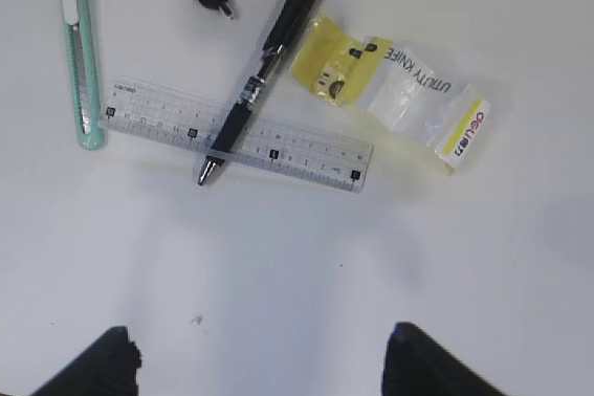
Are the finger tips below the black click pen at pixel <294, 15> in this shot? yes
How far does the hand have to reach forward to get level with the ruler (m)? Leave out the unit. 0.210
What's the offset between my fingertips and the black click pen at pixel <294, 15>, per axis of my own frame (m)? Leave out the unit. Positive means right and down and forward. [0.028, -0.064, 0.231]
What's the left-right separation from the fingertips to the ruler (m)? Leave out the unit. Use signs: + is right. -0.060
